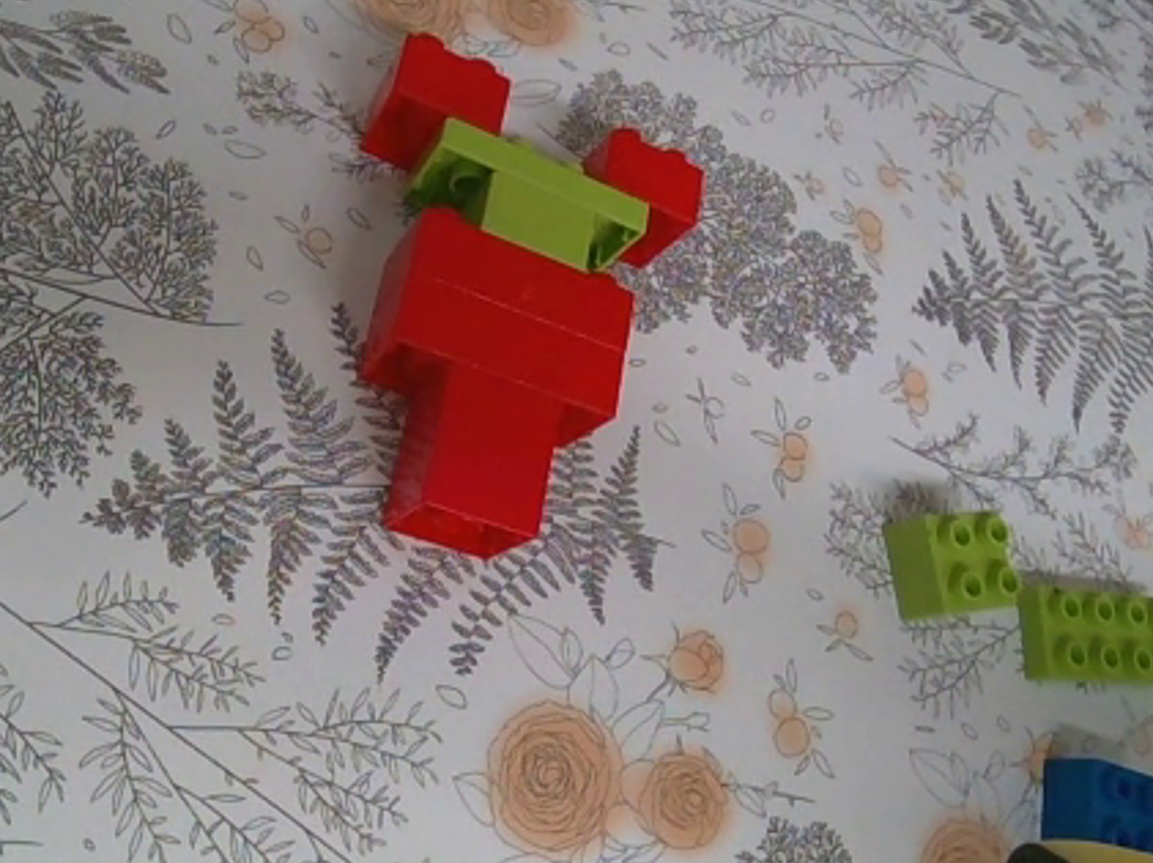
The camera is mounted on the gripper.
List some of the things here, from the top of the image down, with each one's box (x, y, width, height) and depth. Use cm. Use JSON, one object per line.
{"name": "red toy block", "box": [362, 36, 150, 137], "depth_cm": 28.5}
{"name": "green toy block", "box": [408, 118, 241, 153], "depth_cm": 28.6}
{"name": "red toy block", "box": [583, 129, 121, 139], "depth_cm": 30.8}
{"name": "red toy block", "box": [362, 208, 271, 236], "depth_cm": 27.1}
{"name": "red toy block", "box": [383, 367, 176, 192], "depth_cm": 26.5}
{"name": "green toy block", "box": [885, 512, 134, 110], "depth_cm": 33.2}

